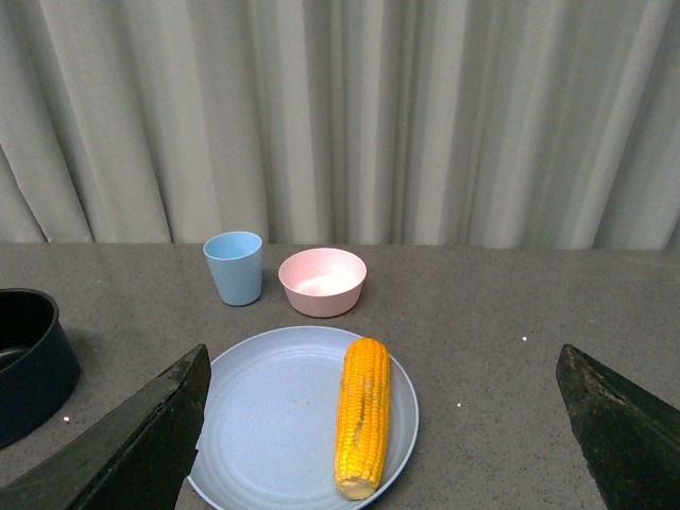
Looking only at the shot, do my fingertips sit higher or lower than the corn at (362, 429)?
higher
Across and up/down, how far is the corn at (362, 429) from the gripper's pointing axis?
1.0 cm right, 23.6 cm down
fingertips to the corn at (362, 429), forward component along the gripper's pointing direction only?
16.3 cm
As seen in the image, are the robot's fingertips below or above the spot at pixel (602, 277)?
below
